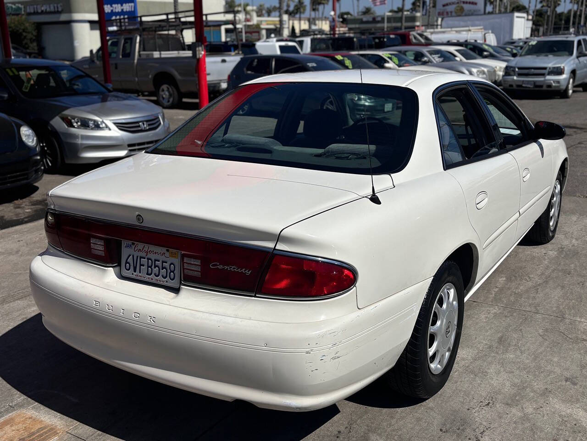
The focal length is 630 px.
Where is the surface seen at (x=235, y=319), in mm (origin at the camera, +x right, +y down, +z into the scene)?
(-223, 381, 2439)

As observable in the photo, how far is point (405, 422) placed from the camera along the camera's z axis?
3.00m

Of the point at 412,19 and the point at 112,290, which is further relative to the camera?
the point at 412,19

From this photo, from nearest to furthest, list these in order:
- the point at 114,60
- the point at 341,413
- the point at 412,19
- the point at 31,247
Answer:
the point at 341,413
the point at 31,247
the point at 114,60
the point at 412,19

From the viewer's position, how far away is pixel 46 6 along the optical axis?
51.7 metres

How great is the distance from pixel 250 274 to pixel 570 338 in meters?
2.36

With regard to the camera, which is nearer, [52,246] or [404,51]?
[52,246]

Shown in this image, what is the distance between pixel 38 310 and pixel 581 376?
3.41 metres

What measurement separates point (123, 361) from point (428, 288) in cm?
140

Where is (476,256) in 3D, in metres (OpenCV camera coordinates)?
(1.01, 0.20, 3.48)

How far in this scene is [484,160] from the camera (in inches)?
145

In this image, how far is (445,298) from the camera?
315 centimetres

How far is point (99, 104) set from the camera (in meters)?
9.10

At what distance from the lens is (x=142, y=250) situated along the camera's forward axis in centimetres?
273

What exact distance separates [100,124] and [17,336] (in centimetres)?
513

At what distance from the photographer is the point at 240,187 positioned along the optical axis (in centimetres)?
282

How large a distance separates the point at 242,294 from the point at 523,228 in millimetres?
2746

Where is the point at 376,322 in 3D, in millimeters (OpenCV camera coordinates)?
(337, 415, 2562)

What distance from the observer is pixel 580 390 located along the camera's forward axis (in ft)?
10.7

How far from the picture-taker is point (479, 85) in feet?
13.6

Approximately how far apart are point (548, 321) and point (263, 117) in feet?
7.40

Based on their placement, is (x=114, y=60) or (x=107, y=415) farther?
(x=114, y=60)

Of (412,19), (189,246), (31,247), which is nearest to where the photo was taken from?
(189,246)
